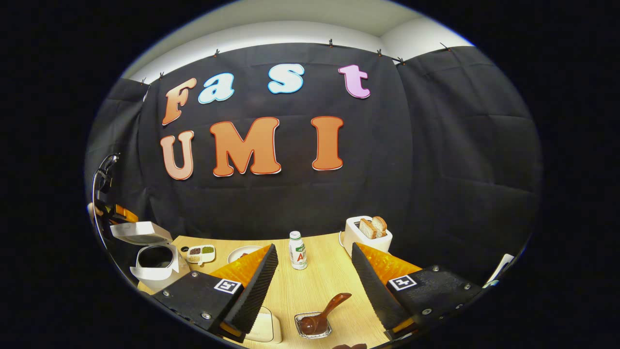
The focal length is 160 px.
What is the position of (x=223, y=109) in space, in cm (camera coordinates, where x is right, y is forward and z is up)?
(-45.5, 61.1, 39.9)

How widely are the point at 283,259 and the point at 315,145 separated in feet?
2.051

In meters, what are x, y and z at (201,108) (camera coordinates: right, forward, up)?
(-0.604, 0.581, 0.430)

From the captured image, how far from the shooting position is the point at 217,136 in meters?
0.638

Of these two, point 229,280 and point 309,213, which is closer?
point 229,280

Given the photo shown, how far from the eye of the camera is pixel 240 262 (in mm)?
97

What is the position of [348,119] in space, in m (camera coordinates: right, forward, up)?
(0.189, 0.731, 0.348)

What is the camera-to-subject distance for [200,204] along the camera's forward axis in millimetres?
703

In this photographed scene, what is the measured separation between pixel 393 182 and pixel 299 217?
606 mm

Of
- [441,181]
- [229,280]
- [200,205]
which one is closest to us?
[229,280]

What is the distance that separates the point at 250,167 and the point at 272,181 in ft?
0.441

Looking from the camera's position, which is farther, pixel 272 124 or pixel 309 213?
pixel 309 213

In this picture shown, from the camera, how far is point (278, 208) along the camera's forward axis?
2.557 feet

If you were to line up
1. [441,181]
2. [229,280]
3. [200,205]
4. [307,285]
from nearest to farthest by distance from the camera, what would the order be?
[229,280] < [307,285] < [441,181] < [200,205]

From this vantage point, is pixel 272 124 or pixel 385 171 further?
pixel 385 171

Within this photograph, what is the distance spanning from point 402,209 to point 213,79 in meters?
1.492

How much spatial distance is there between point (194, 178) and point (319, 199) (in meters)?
0.722

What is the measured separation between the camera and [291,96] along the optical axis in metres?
0.658

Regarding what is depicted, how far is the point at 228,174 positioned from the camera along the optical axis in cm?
69.5

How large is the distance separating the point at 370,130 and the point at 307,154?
1.260 ft

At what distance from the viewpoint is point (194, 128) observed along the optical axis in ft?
1.969

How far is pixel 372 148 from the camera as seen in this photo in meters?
0.786

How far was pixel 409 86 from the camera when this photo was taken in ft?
2.169
